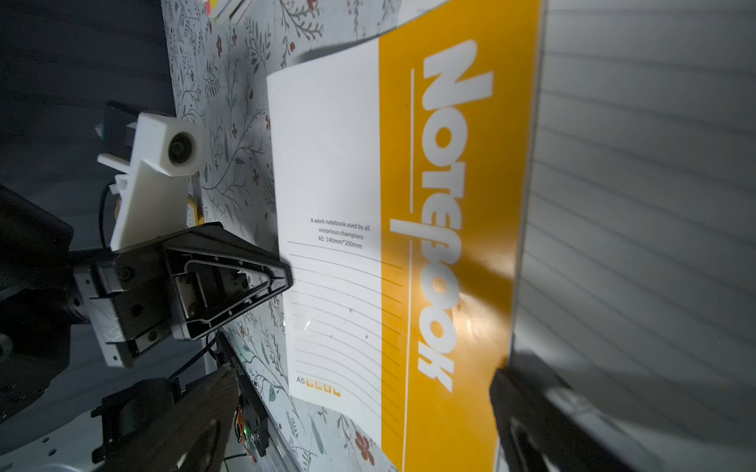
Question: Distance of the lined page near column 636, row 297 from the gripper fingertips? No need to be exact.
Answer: It's 3 inches.

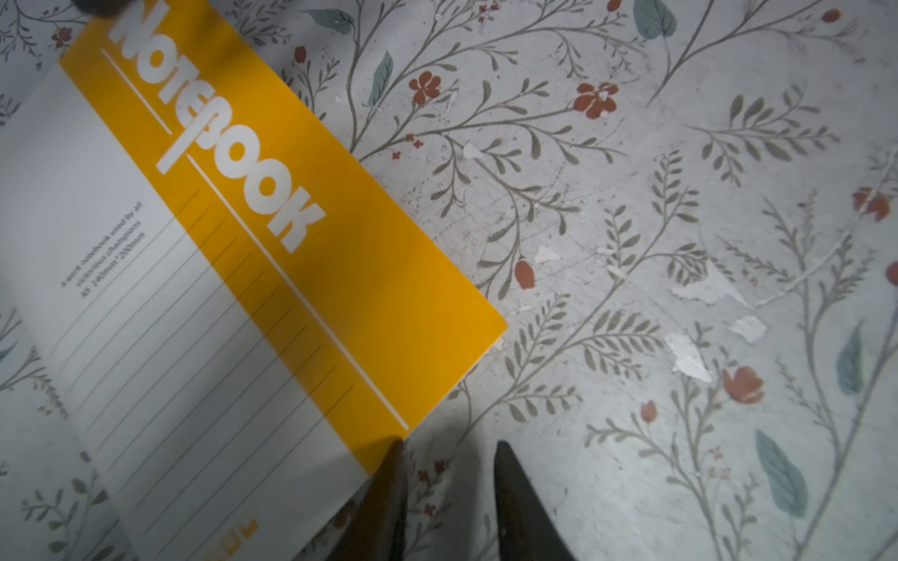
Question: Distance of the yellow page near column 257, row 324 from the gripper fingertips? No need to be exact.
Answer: It's 3 inches.

